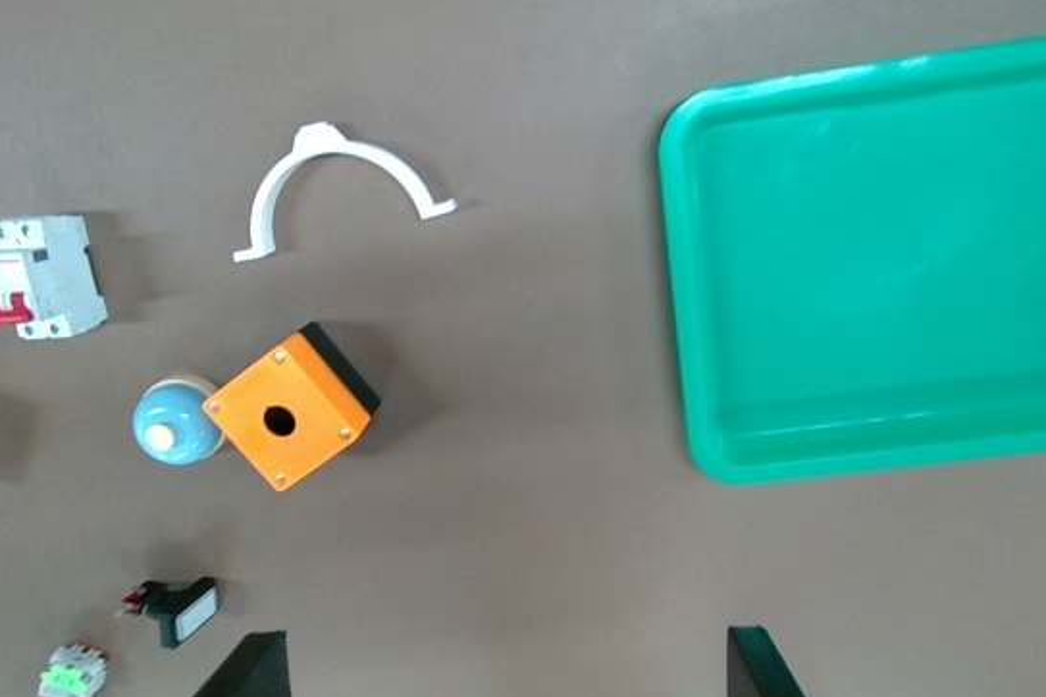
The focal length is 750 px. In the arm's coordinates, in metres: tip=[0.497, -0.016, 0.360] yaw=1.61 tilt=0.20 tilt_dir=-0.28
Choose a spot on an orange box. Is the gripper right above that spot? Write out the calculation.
Orange box: at (297, 407)
Going straight down, the gripper lands at: (569, 296)
Error right in the picture ≈ -0.171 m
Error up in the picture ≈ -0.057 m
Picture right, in the arm's axes = (cos(yaw), sin(yaw)) = (cos(1.61), sin(1.61)) = (-0.039, 0.999)
Picture up, in the arm's axes = (-sin(yaw), cos(yaw)) = (-0.999, -0.039)
Move = error right × picture right + error up × picture up = -0.171 × (-0.039, 0.999) + (-0.057) × (-0.999, -0.039) = (0.064, -0.169) m
New position = tip + move = (0.497, -0.016) + (0.064, -0.169) = (0.561, -0.185) m
Distance to move = √(0.064² + (-0.169)²) = 0.181 m
Lined up (within 0.02 m)? 0.181 ≥ 0.02, so no
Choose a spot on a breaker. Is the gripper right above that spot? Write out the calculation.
Breaker: at (37, 285)
Going straight down, the gripper lands at: (569, 296)
Error right in the picture ≈ -0.331 m
Error up in the picture ≈ 0.021 m
Picture right, in the arm's axes = (cos(yaw), sin(yaw)) = (cos(1.61), sin(1.61)) = (-0.039, 0.999)
Picture up, in the arm's axes = (-sin(yaw), cos(yaw)) = (-0.999, -0.039)
Move = error right × picture right + error up × picture up = -0.331 × (-0.039, 0.999) + 0.021 × (-0.999, -0.039) = (-0.008, -0.331) m
New position = tip + move = (0.497, -0.016) + (-0.008, -0.331) = (0.489, -0.347) m
Distance to move = √((-0.008)² + (-0.331)²) = 0.331 m
Lined up (within 0.02 m)? 0.331 ≥ 0.02, so no
